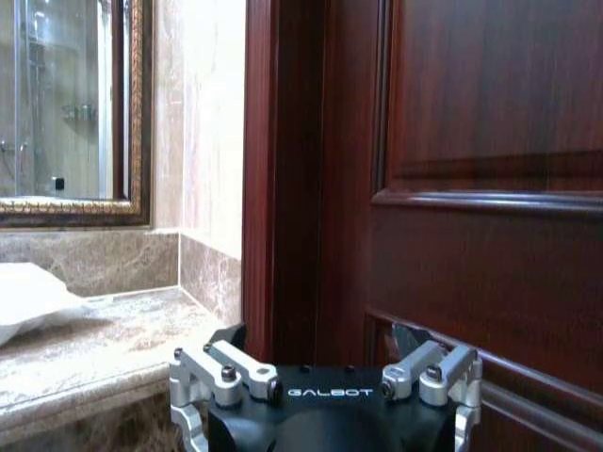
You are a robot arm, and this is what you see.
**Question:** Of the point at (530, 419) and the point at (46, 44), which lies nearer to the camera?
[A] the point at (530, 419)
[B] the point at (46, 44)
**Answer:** [A] the point at (530, 419)

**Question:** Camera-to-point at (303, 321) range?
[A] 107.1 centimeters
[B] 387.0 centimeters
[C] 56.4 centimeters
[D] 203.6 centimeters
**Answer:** [C] 56.4 centimeters

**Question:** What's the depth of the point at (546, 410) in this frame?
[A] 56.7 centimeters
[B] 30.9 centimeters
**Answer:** [B] 30.9 centimeters

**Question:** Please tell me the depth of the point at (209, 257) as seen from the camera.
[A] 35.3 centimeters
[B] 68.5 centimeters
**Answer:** [B] 68.5 centimeters

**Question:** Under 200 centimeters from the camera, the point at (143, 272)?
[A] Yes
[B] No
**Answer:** [A] Yes

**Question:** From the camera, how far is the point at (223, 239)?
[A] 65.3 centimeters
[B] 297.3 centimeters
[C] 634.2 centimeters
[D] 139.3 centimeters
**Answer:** [A] 65.3 centimeters

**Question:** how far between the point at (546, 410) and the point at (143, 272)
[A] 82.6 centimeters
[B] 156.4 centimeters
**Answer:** [A] 82.6 centimeters

